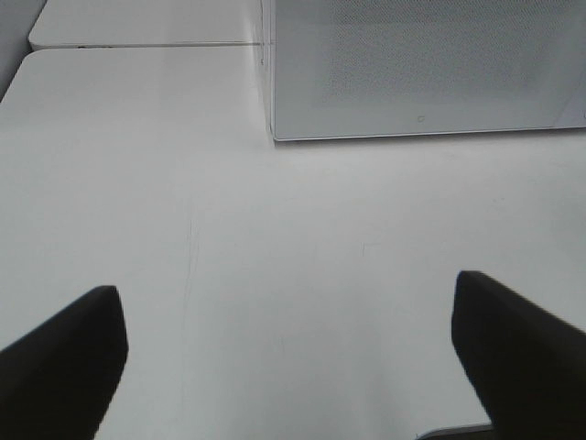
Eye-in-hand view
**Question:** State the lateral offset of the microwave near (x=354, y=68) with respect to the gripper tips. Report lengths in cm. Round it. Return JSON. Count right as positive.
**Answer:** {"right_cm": 7}

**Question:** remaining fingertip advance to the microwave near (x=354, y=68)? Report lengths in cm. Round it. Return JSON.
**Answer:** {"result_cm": 39}

